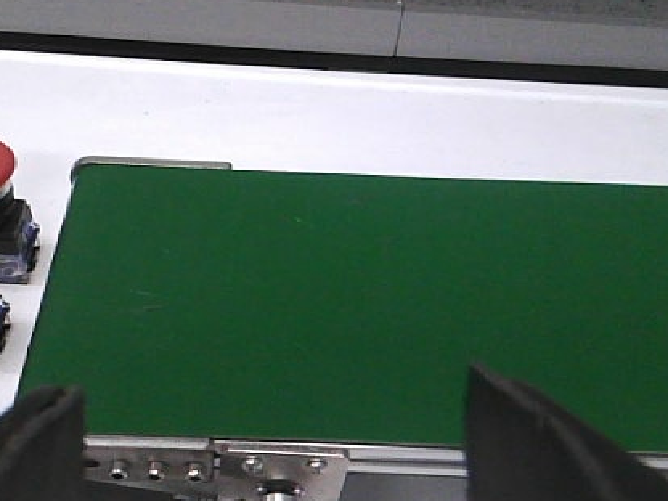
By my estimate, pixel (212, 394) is 30.3 centimeters from the camera.
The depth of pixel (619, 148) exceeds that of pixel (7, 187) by 16.7 centimeters.
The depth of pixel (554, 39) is 56.3 centimeters.
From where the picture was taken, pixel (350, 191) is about 38.7 centimeters away.
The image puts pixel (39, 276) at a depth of 41.7 centimeters.
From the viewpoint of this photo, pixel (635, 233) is 38.7 centimeters away.
